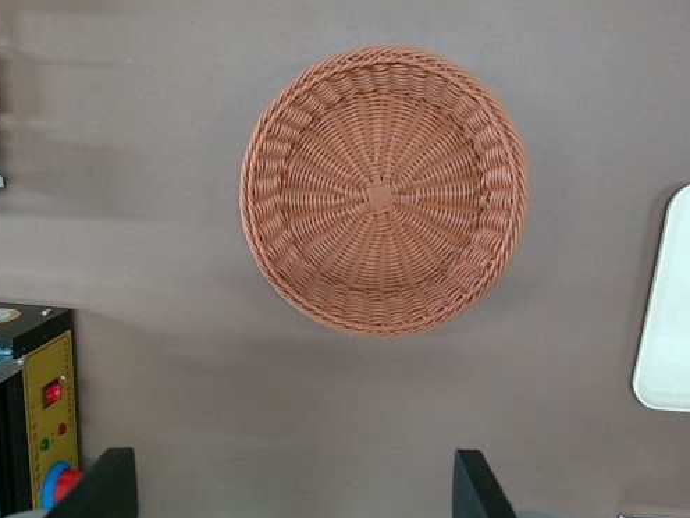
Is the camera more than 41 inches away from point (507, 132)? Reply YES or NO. NO
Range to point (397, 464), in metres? Depth: 0.671 metres.
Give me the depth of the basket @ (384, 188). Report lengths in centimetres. Close to 59.3 centimetres.
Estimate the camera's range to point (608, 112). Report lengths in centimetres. Around 58.4 centimetres.
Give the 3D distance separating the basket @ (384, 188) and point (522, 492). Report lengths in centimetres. It comes to 42.0 centimetres.
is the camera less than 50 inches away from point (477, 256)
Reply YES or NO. YES
